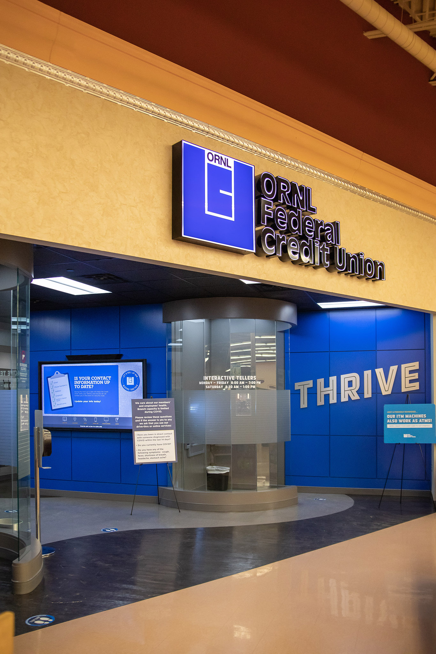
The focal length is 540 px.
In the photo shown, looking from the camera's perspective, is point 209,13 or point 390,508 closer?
point 209,13

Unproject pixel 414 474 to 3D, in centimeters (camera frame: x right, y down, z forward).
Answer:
(323, 242, 890)

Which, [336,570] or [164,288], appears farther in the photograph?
[164,288]

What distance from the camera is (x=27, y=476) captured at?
503 cm

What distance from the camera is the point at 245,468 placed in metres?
7.93

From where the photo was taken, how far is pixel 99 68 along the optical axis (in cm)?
405

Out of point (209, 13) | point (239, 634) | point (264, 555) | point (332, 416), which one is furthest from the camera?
point (332, 416)

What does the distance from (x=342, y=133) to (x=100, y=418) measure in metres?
5.69

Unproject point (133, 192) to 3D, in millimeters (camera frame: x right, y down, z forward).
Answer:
(-655, -1049, 4219)

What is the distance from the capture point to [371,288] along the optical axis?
655 cm

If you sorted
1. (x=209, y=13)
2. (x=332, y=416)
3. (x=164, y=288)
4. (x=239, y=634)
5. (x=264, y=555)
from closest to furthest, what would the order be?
1. (x=239, y=634)
2. (x=209, y=13)
3. (x=264, y=555)
4. (x=164, y=288)
5. (x=332, y=416)

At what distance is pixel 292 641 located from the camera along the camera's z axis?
368cm

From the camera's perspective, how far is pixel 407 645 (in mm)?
3613

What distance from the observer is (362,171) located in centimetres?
626

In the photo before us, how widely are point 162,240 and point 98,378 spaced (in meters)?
5.06

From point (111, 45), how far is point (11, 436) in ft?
10.9

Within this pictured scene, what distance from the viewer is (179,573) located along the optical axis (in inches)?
198

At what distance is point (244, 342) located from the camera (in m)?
8.05

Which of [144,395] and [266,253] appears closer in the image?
[266,253]

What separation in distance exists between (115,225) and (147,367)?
196 inches

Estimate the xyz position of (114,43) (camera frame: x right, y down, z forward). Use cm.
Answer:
(-77, -211, 403)

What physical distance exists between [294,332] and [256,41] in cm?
565

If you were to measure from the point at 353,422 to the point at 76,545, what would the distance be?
17.0 ft
